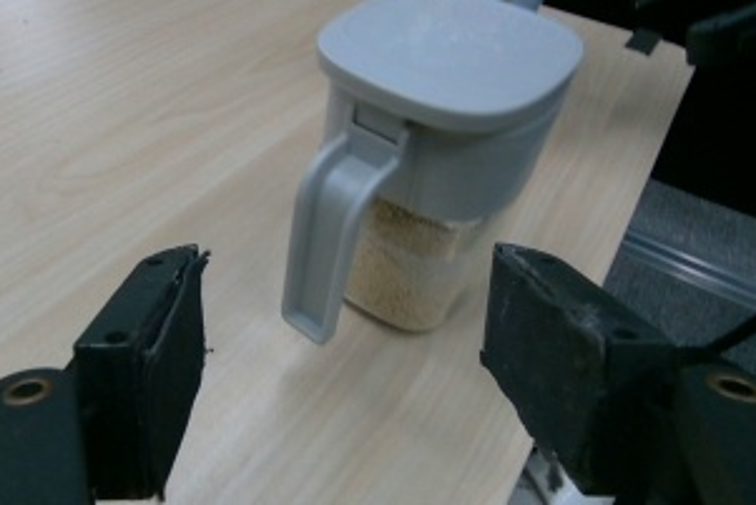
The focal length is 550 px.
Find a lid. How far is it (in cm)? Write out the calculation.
Pixel: (450, 56)
Endpoints: (333, 23), (555, 89)
Span in pixels = √((555 - 333)² + (89 - 23)²) = 232 px
Real span ≈ 7.2 cm
Depth = focal length × real span / span in pixels = 550 × 7.2 / 232 = 17.1 cm
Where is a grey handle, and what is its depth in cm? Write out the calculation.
Pixel: (357, 162)
Endpoints: (295, 211), (359, 236)
Span in pixels = √((359 - 295)² + (236 - 211)²) = 69 px
Real span ≈ 2.2 cm
Depth = focal length × real span / span in pixels = 550 × 2.2 / 69 = 17.5 cm
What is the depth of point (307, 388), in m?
0.21
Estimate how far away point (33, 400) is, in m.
0.07
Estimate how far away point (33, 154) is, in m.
0.31
